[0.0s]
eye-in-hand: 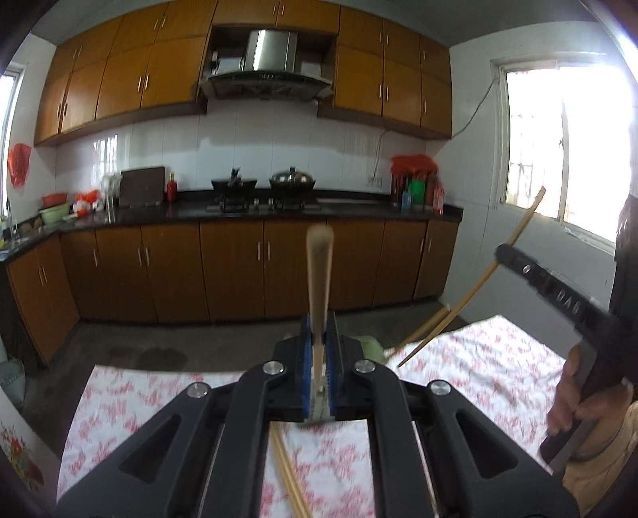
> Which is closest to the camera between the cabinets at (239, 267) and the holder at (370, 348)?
The holder
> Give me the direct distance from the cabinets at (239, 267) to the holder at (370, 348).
1.23 metres
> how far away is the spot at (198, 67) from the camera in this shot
1.08 metres
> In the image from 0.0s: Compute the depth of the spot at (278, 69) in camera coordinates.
1.17 metres
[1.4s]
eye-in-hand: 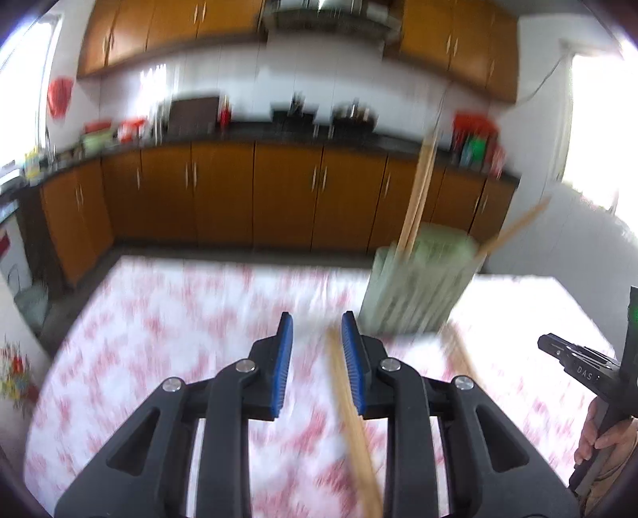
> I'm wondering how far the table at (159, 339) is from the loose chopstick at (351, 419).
0.26 metres
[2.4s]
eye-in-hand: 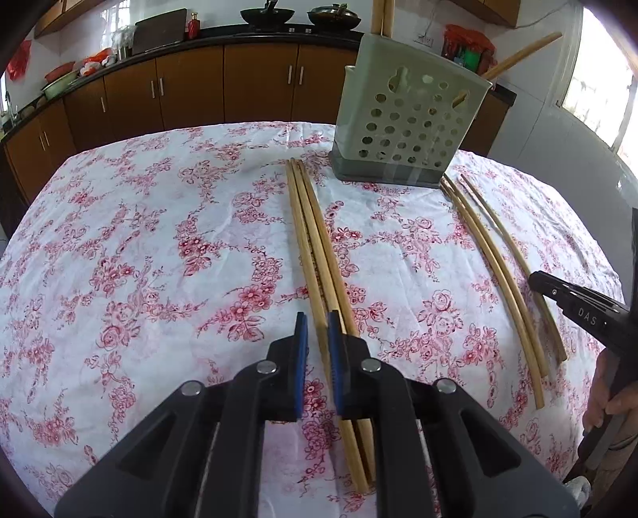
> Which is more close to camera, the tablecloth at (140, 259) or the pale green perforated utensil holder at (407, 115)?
The tablecloth
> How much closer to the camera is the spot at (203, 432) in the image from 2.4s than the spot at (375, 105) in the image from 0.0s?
1.46 metres
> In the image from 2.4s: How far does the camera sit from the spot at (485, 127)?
1.32 metres
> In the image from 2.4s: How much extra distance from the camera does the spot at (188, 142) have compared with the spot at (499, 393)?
0.14 metres
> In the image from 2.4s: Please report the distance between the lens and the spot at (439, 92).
0.16 metres
